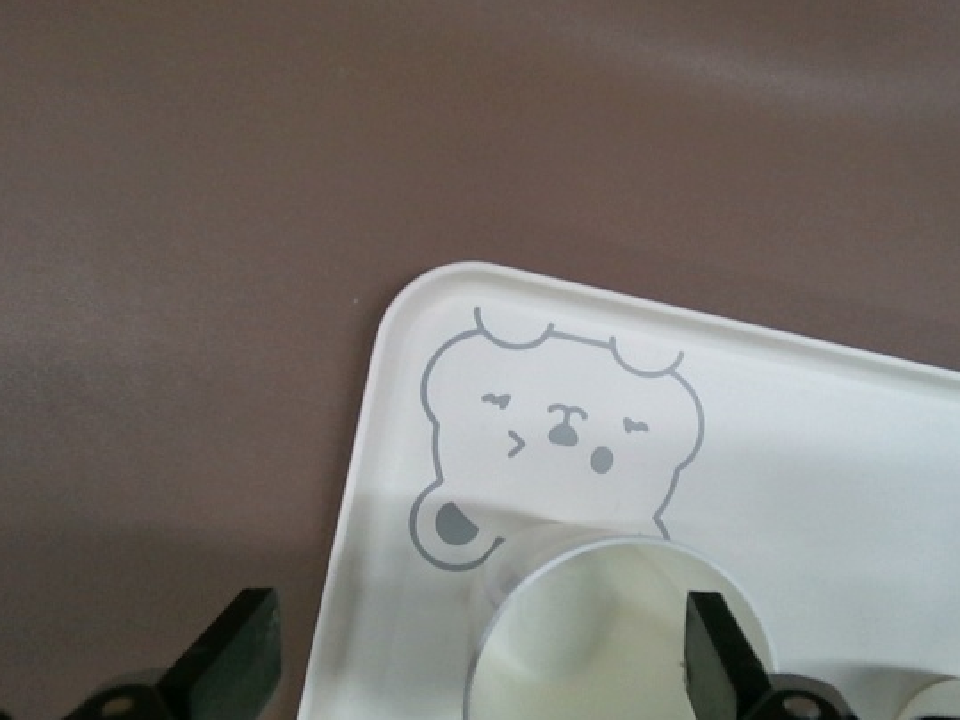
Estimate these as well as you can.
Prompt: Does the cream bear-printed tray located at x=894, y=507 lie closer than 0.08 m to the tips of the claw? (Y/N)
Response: N.

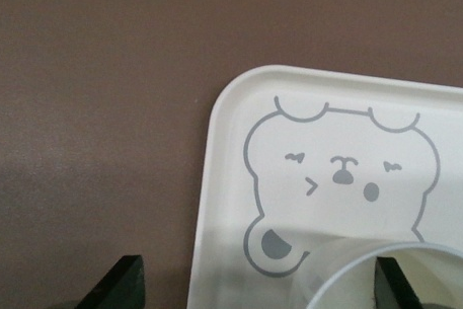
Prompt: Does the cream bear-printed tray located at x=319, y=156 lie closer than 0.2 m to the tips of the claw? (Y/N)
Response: Y.

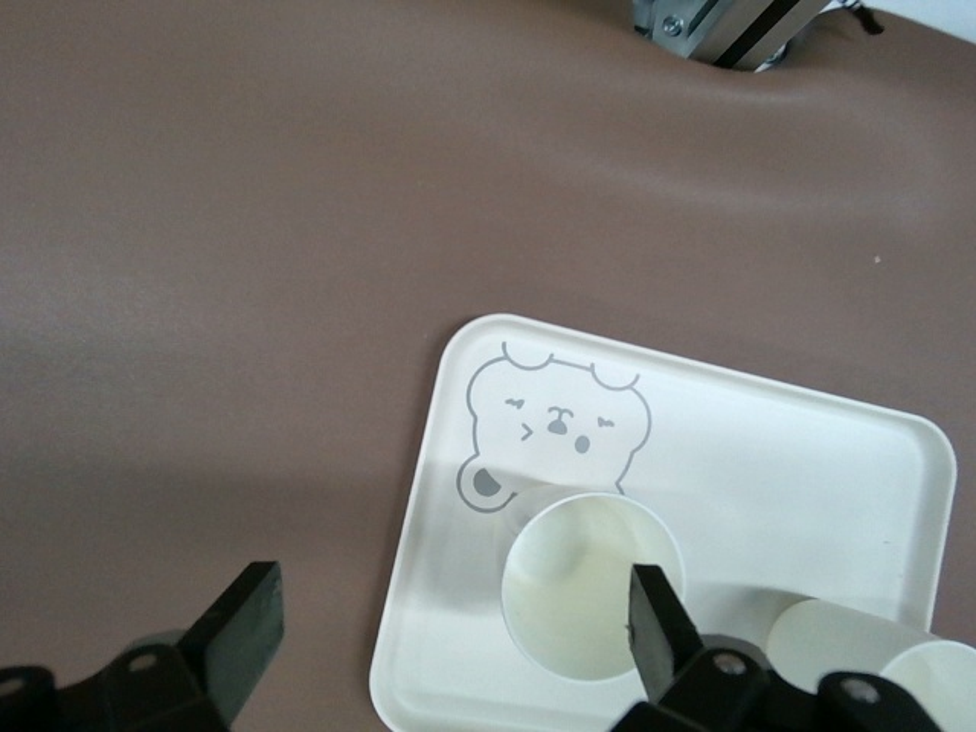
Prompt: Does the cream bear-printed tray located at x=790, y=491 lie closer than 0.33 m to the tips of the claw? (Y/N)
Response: Y.

